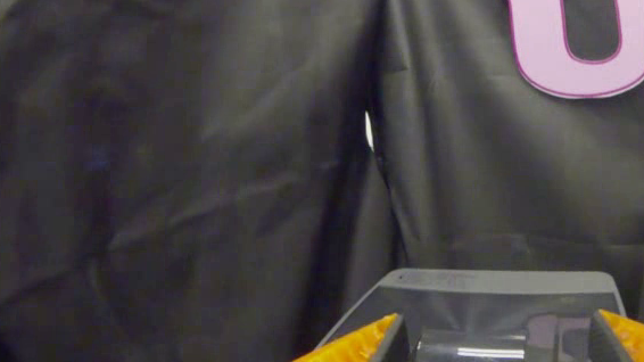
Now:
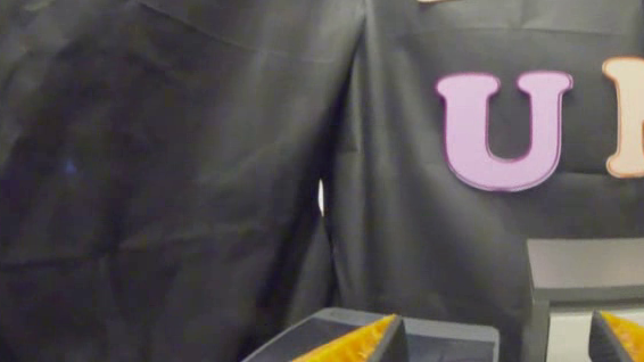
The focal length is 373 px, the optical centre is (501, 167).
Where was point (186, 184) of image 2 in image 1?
[188, 139]
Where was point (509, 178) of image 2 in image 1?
[598, 82]
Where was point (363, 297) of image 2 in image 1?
[434, 248]
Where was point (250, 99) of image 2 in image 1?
[265, 21]
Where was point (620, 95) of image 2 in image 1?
out of view
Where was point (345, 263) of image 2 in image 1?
[407, 209]
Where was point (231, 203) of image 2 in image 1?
[255, 153]
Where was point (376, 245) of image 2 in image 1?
[445, 182]
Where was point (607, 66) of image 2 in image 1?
out of view
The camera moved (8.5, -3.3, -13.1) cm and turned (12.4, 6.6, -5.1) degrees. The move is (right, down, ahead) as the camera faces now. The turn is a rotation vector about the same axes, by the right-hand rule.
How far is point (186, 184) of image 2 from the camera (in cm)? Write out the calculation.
Same point in image 1: (188, 139)
Lens distortion: too large to triangulate
Depth by eye ≈ 38.5 cm
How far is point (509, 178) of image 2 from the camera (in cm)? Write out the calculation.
Same point in image 1: (598, 82)
Lens distortion: too large to triangulate
Depth by eye ≈ 72.7 cm
